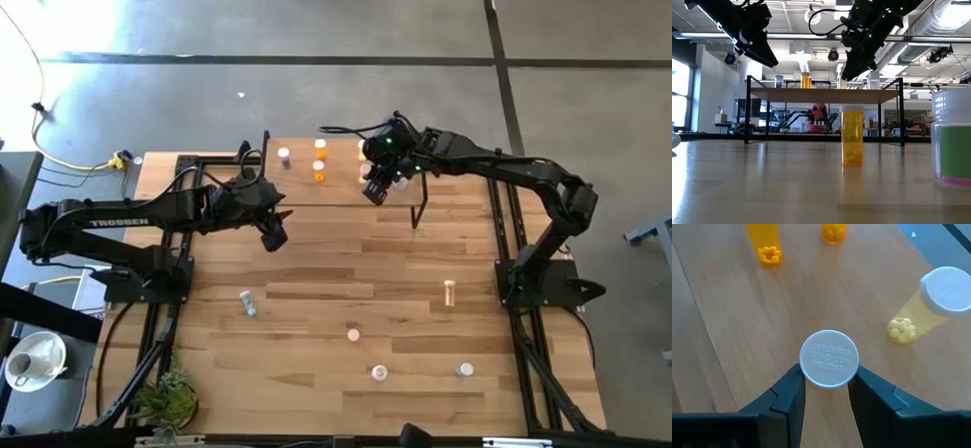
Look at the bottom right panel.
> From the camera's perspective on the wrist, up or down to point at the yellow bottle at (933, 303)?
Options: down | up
up
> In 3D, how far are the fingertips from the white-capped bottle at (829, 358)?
0.8 inches
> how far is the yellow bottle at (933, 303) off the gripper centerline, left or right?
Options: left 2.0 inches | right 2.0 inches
right 2.0 inches
